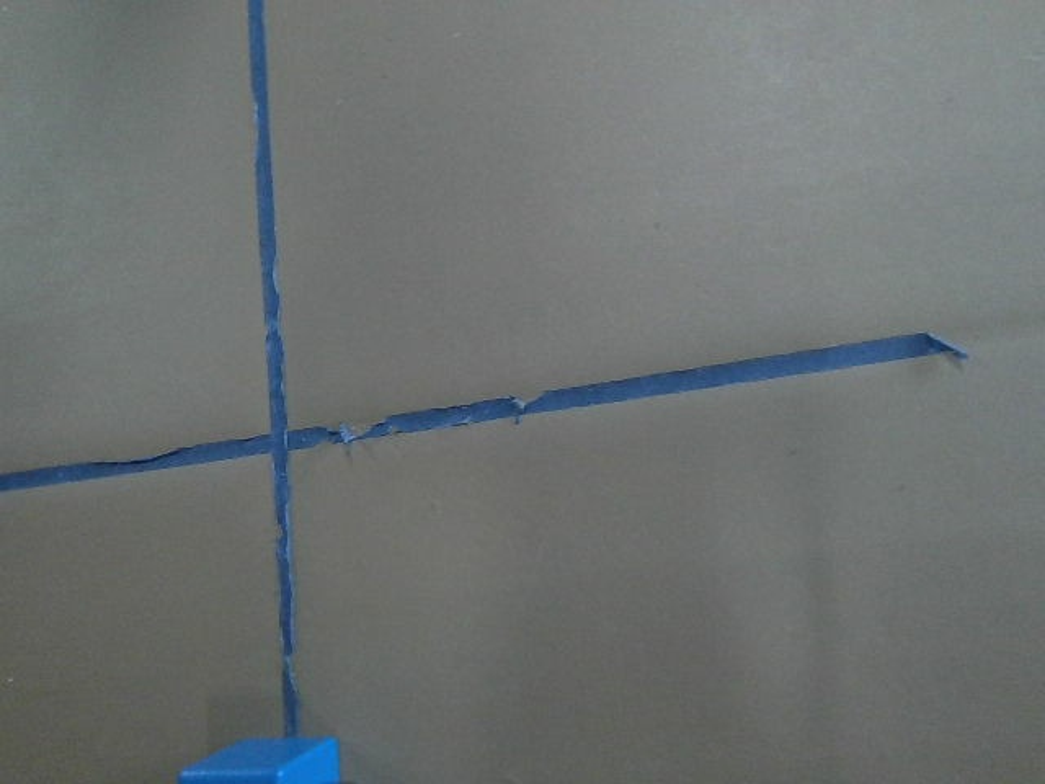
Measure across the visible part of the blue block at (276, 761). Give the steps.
Actual size ≈ 6.0 cm
Edge pixels: (200, 761), (338, 761)
Apparent size = 338 − 200 = 138 px
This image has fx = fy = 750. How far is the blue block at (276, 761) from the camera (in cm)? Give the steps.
Depth = focal length × actual size ÷ apparent size = 750 × 6.0 ÷ 138 = 32.6 cm
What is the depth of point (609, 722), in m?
0.328
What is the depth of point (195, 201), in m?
0.420
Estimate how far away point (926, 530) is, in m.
0.310
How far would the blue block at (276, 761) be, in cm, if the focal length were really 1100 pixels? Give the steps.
Depth = focal length × actual size ÷ apparent size = 1100 × 6.0 ÷ 138 = 47.8 cm
